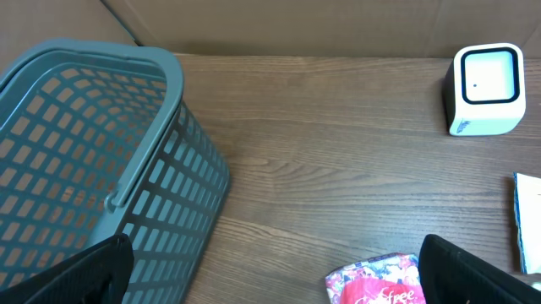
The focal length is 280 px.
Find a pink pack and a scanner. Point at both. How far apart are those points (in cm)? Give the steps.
Pink pack: pixel (381, 283), depth ≈ 35.7 cm
Scanner: pixel (485, 89), depth ≈ 41.0 cm
Difference in the image plane ≈ 32.1 cm
Depth difference = 41.0 - 35.7 = 5.3 cm
Total distance = sqrt(difference in the image plane^2 + depth difference^2) = sqrt(32.1^2 + 5.3^2) = 32.5 cm
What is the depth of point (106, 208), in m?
0.243
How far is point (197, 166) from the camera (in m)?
0.377
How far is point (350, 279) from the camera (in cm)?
36.9
